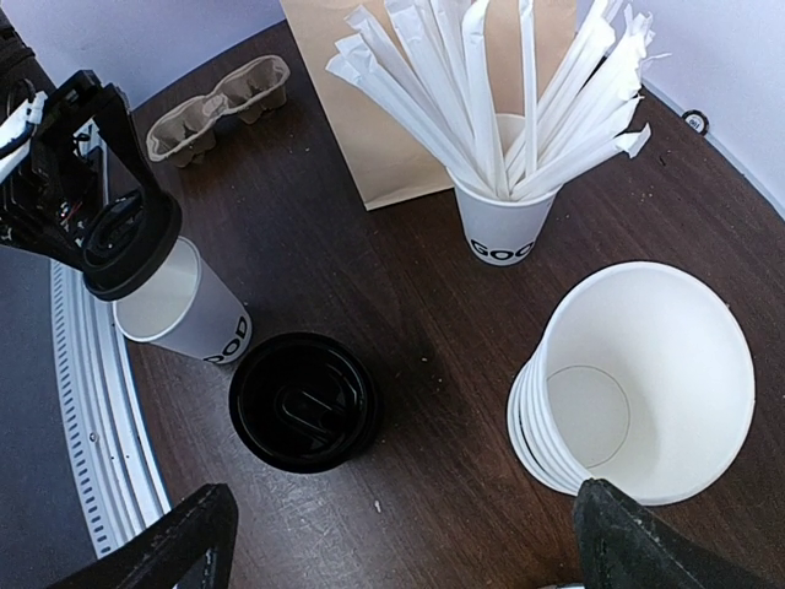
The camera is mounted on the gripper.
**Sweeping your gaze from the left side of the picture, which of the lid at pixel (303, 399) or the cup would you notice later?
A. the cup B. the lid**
B. the lid

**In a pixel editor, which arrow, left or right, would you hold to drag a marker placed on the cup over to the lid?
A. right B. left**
A. right

